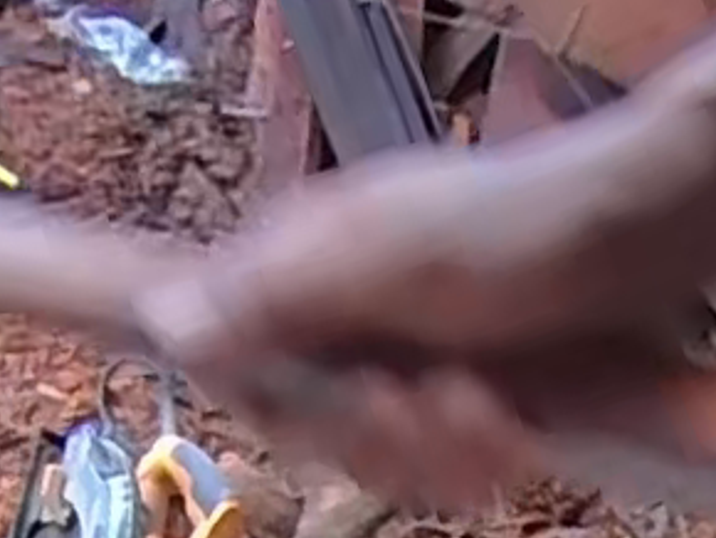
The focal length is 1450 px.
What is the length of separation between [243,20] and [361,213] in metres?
1.443

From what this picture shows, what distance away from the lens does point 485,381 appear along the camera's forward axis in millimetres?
336

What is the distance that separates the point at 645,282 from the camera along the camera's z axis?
353 mm

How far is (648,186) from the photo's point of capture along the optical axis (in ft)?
1.130

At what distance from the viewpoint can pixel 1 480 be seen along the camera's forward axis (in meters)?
1.359

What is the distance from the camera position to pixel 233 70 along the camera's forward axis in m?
1.694

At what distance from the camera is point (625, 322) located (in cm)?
35.3

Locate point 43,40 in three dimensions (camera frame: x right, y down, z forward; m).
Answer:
(-0.368, -0.267, 1.692)

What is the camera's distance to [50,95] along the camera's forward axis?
5.292 feet

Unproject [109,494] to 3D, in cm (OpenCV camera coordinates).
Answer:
(-20.7, 18.9, 120.6)

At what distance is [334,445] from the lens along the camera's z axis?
343mm

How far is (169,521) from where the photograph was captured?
131.9 centimetres

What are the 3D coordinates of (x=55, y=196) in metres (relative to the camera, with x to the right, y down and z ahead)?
(-0.318, -0.077, 1.521)

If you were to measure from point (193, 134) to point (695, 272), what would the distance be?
129.7cm
